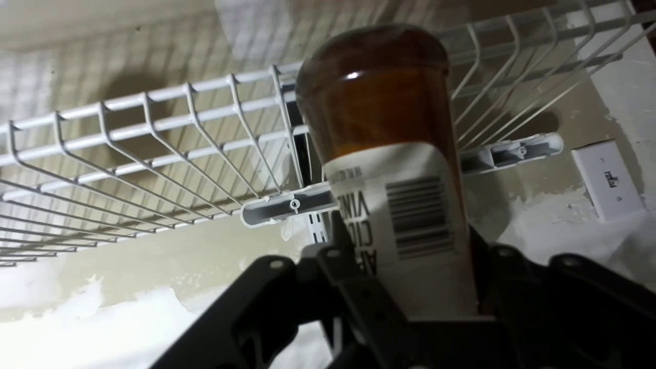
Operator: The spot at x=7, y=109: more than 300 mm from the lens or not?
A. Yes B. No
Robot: A
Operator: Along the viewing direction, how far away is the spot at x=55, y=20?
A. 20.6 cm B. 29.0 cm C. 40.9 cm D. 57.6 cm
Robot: D
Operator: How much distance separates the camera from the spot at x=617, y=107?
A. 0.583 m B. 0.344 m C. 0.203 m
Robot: A
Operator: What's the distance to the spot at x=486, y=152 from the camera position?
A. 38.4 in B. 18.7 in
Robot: B
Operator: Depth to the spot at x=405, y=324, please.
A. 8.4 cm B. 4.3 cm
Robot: A
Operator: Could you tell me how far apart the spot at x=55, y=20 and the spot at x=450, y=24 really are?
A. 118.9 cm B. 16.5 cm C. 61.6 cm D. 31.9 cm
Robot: C
